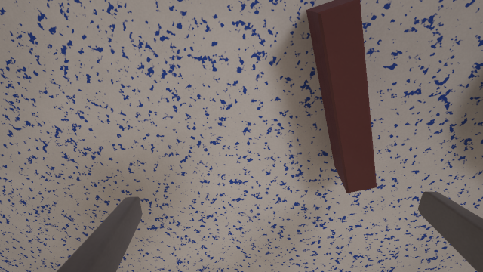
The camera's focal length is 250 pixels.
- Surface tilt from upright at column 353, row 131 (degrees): 90
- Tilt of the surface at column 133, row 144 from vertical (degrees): 90
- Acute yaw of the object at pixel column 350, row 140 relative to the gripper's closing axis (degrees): 72
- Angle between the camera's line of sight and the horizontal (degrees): 61
